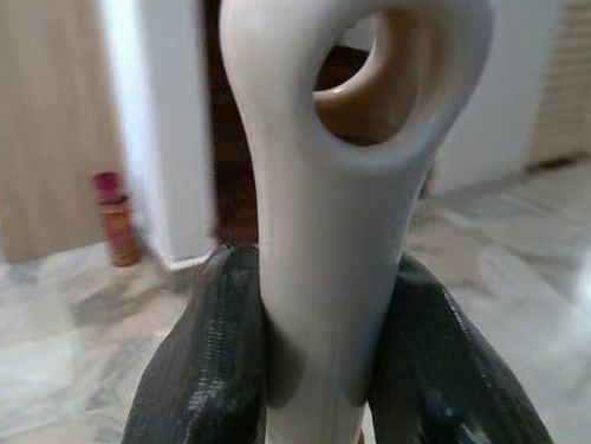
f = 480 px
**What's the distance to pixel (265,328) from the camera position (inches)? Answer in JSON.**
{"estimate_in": 2.9}

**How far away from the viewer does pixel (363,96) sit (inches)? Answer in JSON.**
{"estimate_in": 2.7}

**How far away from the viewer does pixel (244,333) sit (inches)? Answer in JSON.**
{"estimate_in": 2.5}

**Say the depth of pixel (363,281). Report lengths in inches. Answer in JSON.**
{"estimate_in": 2.6}

